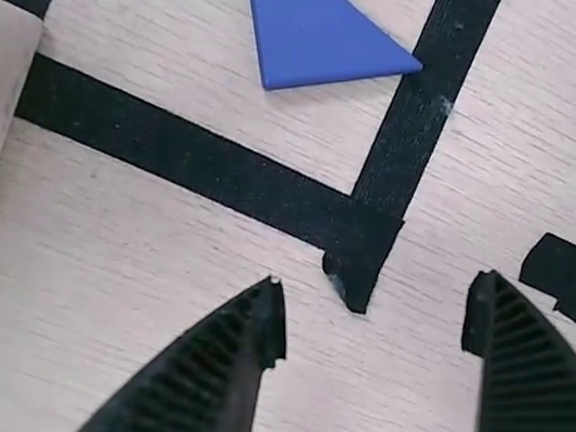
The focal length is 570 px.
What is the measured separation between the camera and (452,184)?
0.584 feet

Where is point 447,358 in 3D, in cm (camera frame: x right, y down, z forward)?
(5.2, 4.7, 18.4)

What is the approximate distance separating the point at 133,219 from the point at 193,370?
83 millimetres

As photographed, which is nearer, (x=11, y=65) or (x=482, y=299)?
(x=482, y=299)

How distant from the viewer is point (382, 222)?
0.178 metres

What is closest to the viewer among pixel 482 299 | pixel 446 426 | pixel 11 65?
pixel 482 299

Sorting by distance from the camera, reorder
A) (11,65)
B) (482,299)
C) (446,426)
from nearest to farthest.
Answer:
(482,299) → (11,65) → (446,426)

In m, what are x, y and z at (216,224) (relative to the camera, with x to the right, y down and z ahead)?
(-0.022, 0.003, 0.175)

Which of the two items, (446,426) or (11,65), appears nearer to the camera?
(11,65)

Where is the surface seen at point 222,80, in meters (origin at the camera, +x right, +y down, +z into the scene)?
(-0.019, -0.040, 0.171)

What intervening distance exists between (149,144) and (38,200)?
0.117 ft

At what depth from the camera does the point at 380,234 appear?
0.178 m

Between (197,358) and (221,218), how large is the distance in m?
0.076

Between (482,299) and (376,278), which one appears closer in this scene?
(482,299)

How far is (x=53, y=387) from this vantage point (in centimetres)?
17.7

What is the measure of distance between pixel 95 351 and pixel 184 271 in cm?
3.6

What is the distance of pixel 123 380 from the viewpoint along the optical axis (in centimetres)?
17.8

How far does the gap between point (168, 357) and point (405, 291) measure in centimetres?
9.8

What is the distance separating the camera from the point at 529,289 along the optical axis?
0.183 m

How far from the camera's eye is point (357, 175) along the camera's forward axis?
17.6 cm

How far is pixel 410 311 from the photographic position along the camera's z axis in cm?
18.1

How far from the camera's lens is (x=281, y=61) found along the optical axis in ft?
0.534

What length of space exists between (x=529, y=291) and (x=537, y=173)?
3.9 cm
